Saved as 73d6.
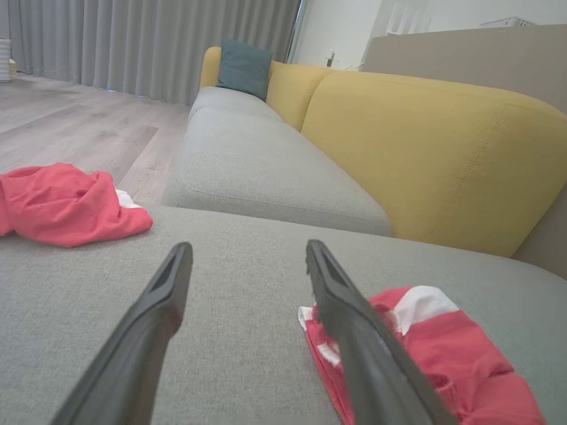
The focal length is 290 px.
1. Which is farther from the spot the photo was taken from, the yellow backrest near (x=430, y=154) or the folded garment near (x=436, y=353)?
Of the pair the yellow backrest near (x=430, y=154) and the folded garment near (x=436, y=353), the one farther out is the yellow backrest.
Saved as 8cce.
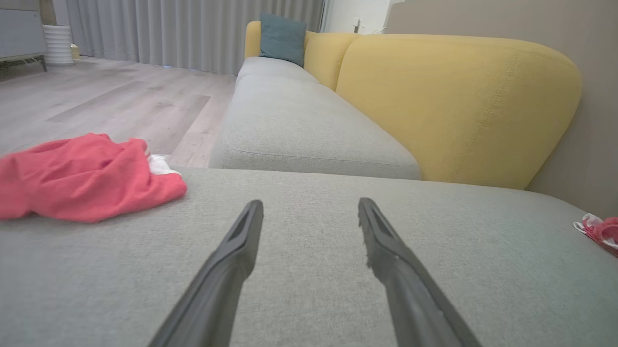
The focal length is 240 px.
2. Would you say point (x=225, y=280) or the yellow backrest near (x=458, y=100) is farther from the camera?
Out of point (x=225, y=280) and the yellow backrest near (x=458, y=100), the one further from the camera is the yellow backrest near (x=458, y=100).
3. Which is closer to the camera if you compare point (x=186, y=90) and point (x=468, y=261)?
Between point (x=186, y=90) and point (x=468, y=261), the one that comes first in depth is point (x=468, y=261).
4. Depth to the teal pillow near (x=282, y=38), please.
Judging by eye, the teal pillow near (x=282, y=38) is 243.9 centimetres from the camera.
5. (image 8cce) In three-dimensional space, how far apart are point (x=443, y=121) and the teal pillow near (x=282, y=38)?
The distance of point (x=443, y=121) from the teal pillow near (x=282, y=38) is about 222.2 centimetres.
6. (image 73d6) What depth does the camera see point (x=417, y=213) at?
The image puts point (x=417, y=213) at a depth of 75.5 centimetres.
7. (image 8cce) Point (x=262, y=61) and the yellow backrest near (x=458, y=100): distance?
The Euclidean distance from point (x=262, y=61) to the yellow backrest near (x=458, y=100) measures 172.1 centimetres.
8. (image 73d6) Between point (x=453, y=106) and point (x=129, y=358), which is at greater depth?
Comparing point (x=453, y=106) with point (x=129, y=358), the object at greater depth is point (x=453, y=106).
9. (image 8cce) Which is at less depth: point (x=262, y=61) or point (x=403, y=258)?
In the depth comparison of point (x=262, y=61) and point (x=403, y=258), the closer one is point (x=403, y=258).
